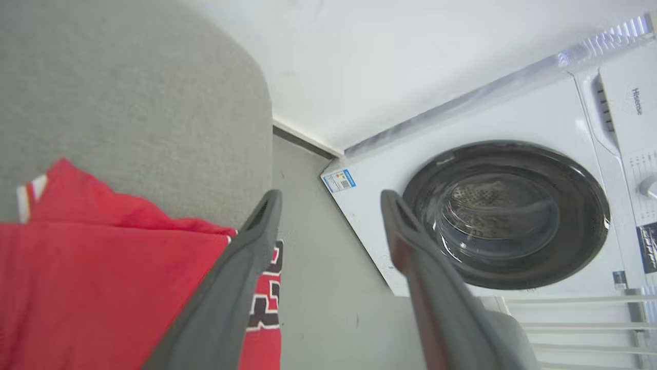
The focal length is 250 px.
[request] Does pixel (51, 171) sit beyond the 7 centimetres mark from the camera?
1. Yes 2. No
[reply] 1
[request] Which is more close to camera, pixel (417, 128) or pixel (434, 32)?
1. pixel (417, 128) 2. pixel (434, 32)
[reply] 2
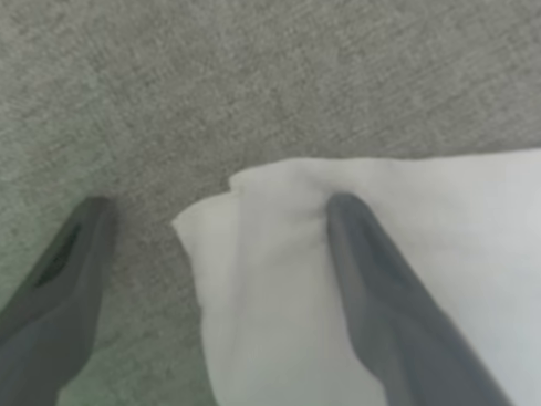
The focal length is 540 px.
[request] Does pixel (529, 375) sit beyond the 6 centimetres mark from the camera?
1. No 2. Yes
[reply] 2
